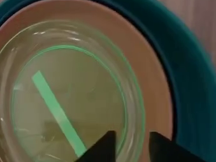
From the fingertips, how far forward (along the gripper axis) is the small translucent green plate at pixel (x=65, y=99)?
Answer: The small translucent green plate at pixel (x=65, y=99) is 6.9 cm ahead.
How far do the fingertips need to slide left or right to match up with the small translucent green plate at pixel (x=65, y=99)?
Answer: About 5.4 cm left, I think.
